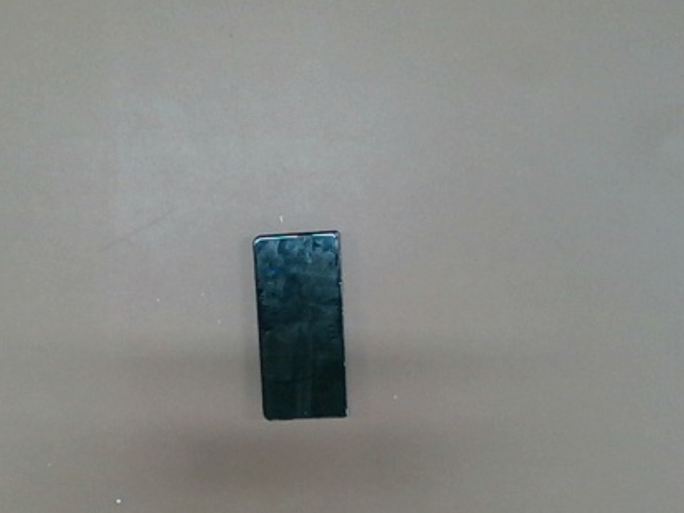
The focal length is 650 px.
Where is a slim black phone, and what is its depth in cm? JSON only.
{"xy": [296, 266], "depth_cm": 53.0}
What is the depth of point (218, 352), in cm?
55.2
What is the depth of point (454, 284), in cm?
53.8
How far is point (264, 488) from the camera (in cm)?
56.5
